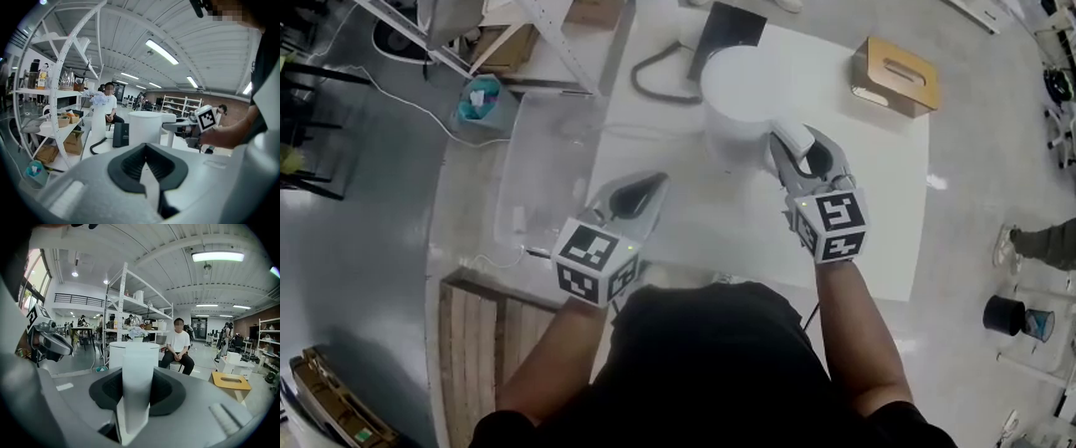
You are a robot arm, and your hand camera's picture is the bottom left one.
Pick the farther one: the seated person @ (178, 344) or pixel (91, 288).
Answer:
pixel (91, 288)
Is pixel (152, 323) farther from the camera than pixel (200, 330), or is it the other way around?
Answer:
pixel (200, 330)
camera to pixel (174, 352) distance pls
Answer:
approx. 4 ft
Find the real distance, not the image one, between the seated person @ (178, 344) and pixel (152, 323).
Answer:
approx. 3 ft
